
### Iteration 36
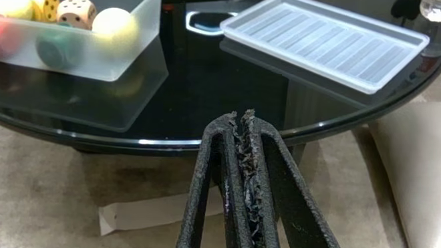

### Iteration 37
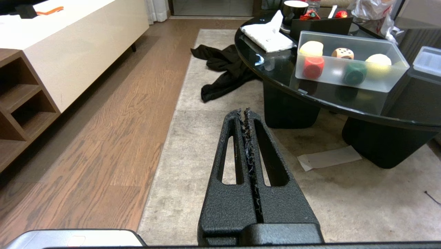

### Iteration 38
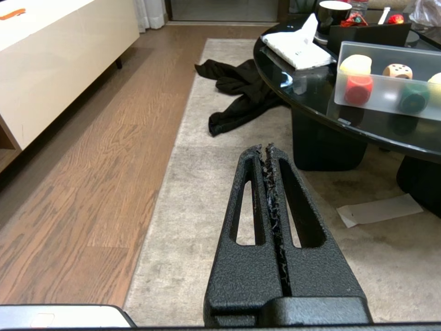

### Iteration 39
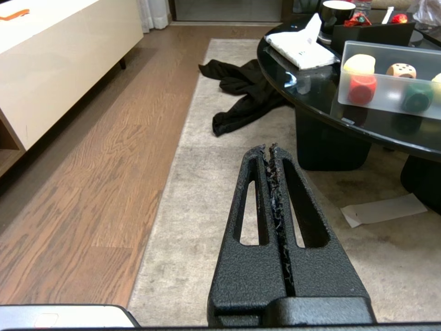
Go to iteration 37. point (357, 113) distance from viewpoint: 20.5 in
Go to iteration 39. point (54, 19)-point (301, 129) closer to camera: point (301, 129)
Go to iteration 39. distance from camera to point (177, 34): 89.9 in
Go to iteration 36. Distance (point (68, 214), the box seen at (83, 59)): 19.0 in
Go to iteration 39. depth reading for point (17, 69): 39.1 in
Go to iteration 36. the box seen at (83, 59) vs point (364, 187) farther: point (364, 187)
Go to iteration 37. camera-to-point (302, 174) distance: 35.1 in
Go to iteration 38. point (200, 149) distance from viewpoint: 47.4 in
